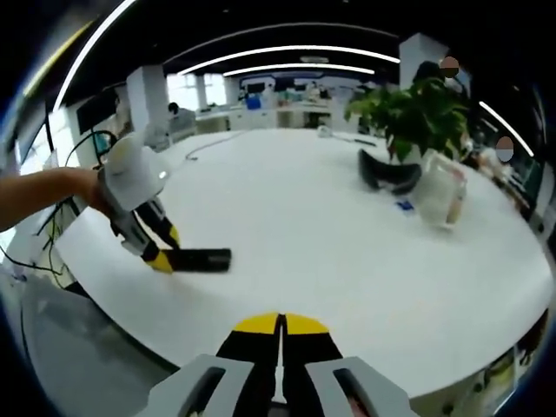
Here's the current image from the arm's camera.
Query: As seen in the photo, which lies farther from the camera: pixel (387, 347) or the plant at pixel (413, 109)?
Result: Measured from the camera, the farther of pixel (387, 347) and the plant at pixel (413, 109) is the plant at pixel (413, 109).
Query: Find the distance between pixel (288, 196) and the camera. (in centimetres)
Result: Seen from the camera, pixel (288, 196) lies at a depth of 40.5 centimeters.
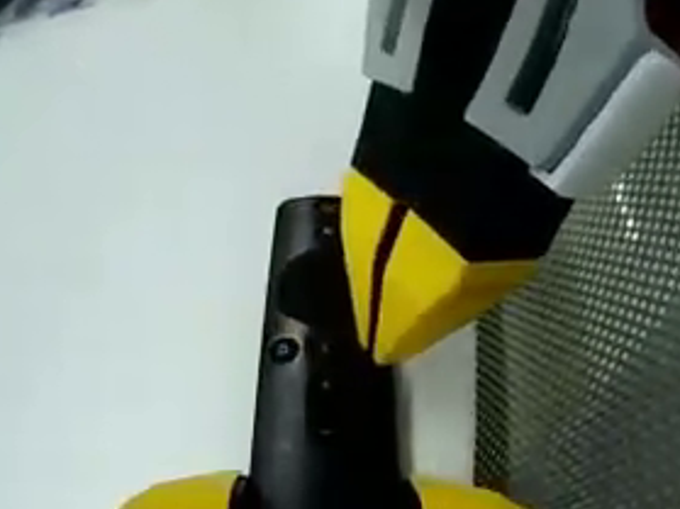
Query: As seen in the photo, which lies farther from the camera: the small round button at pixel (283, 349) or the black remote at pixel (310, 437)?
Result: Measured from the camera, the farther of the small round button at pixel (283, 349) and the black remote at pixel (310, 437) is the small round button.
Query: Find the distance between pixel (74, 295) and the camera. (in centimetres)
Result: Seen from the camera, pixel (74, 295) lies at a depth of 17.4 centimeters.
